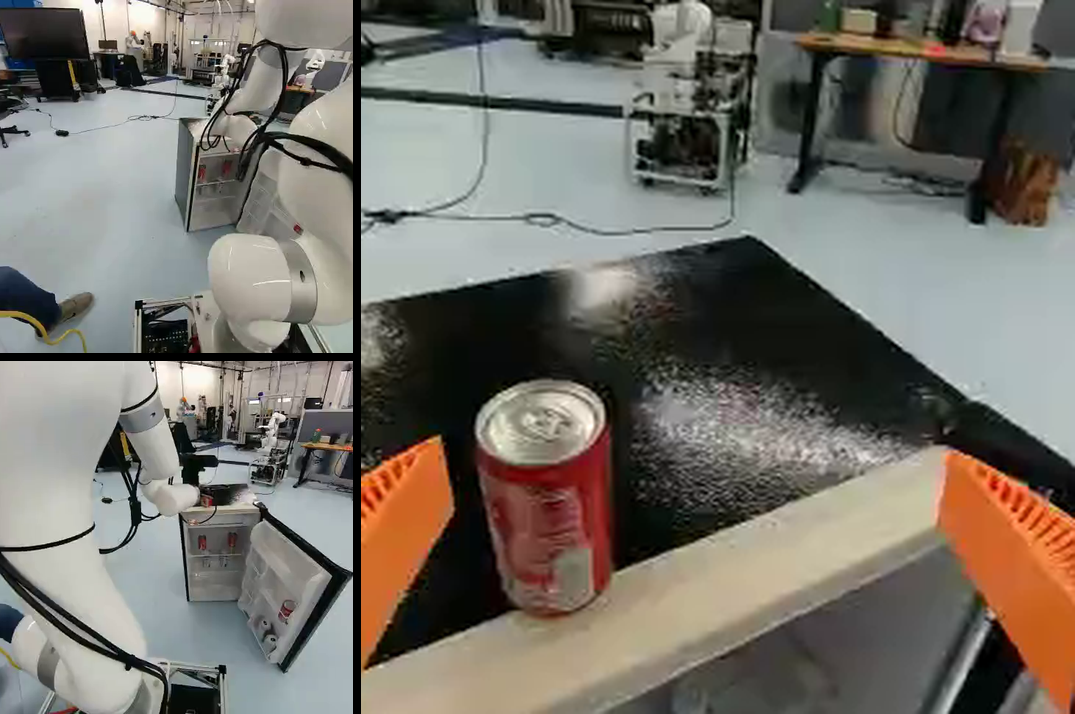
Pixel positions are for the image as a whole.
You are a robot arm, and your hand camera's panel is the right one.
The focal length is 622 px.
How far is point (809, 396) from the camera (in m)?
0.46
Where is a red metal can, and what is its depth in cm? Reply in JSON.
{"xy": [543, 521], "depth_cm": 26.4}
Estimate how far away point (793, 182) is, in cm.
324.7
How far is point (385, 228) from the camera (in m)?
2.50
